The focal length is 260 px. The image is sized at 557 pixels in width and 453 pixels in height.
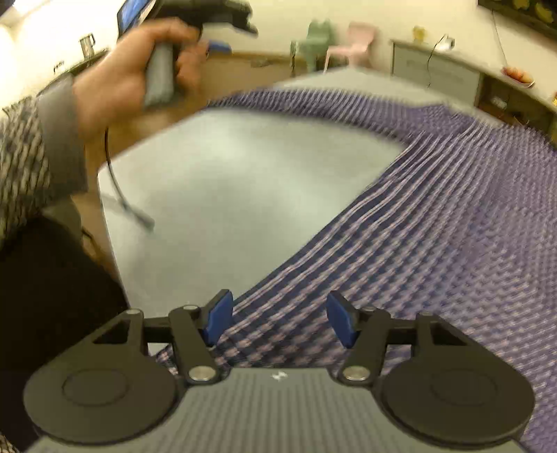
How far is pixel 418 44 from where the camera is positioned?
3.770ft

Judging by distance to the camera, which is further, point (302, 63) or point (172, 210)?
point (302, 63)

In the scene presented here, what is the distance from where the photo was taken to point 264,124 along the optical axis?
1.208 feet

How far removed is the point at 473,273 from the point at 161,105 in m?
0.275

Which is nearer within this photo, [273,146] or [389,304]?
[389,304]

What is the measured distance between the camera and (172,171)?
313 millimetres

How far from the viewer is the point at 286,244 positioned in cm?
21.3

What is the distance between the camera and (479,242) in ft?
0.578

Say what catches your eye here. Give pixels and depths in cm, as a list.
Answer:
- grey table (226,188): 27.1 cm

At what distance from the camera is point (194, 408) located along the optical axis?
0.047m

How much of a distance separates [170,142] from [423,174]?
1.197ft

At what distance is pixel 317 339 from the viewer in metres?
0.155

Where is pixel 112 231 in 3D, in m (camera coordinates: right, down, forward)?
(-0.184, -0.010, 0.250)

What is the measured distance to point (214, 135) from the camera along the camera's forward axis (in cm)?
36.6

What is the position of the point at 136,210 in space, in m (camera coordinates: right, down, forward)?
(-0.163, -0.034, 0.269)

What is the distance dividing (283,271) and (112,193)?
266mm

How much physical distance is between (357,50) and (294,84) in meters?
1.720
